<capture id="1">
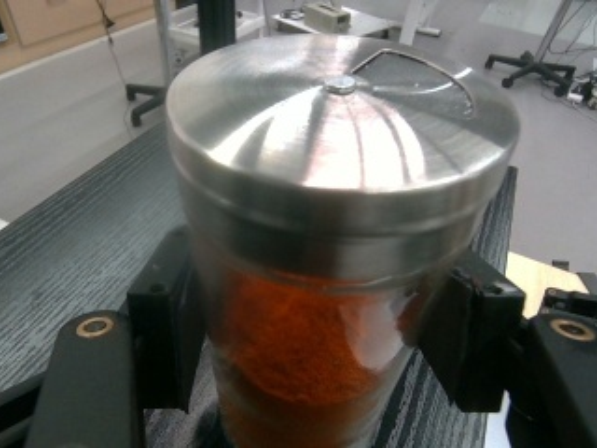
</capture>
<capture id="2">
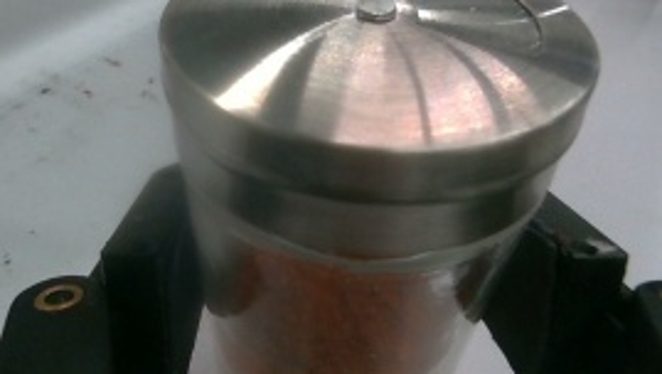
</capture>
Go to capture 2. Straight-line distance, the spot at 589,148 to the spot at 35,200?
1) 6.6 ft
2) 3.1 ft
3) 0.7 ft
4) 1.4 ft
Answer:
3
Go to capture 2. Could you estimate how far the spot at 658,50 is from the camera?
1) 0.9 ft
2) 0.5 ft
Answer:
1
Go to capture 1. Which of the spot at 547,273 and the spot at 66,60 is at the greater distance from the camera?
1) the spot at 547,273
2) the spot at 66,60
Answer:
2
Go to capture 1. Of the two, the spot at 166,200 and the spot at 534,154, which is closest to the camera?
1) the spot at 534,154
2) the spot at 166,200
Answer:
2
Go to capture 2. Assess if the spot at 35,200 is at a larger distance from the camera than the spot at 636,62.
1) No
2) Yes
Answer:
1
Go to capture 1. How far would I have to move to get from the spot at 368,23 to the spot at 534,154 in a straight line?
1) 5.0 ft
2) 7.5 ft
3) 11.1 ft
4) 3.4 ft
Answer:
1
